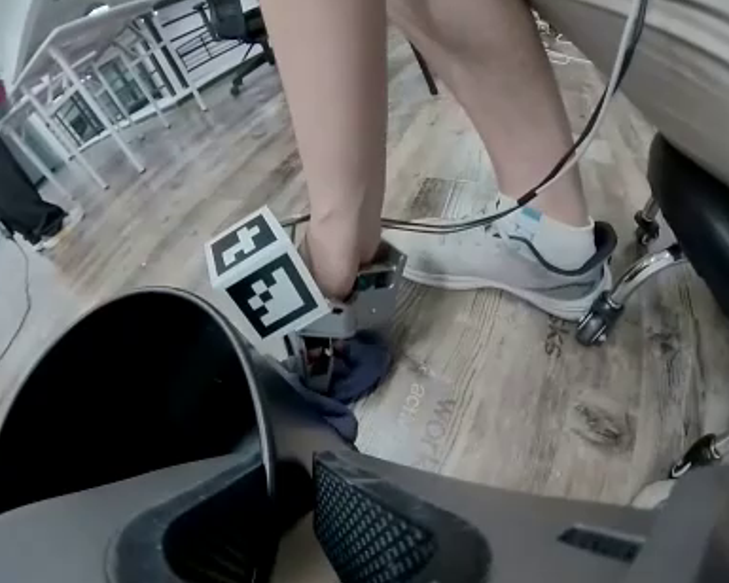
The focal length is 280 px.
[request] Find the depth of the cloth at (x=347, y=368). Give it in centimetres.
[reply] Its depth is about 32.5 centimetres.
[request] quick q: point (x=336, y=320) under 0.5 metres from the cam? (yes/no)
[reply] Yes.
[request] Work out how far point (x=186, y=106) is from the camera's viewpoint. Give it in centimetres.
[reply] About 188.4 centimetres.
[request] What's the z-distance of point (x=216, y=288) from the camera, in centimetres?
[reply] The depth is 18.0 centimetres.
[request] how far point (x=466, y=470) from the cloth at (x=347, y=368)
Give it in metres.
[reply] It comes to 0.171 metres.
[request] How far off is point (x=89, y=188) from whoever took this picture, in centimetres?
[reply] It's roughly 132.5 centimetres from the lens.
